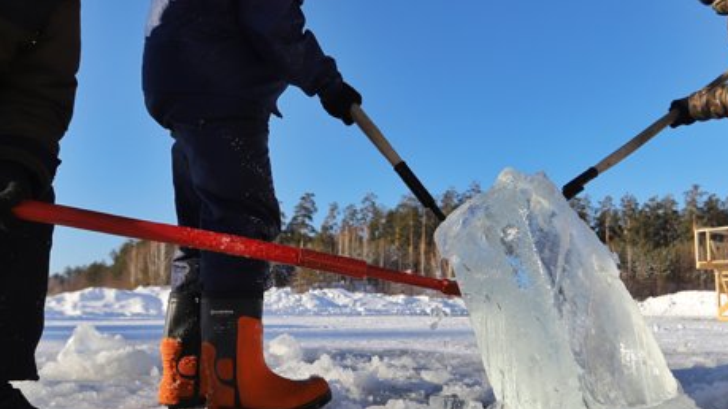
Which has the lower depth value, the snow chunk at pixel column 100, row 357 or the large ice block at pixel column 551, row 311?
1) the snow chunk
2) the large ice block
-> 2)
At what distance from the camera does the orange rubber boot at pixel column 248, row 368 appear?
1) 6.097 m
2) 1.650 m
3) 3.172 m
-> 2)
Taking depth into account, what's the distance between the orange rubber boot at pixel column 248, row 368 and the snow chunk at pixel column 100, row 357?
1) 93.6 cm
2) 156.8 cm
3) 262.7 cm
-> 1)
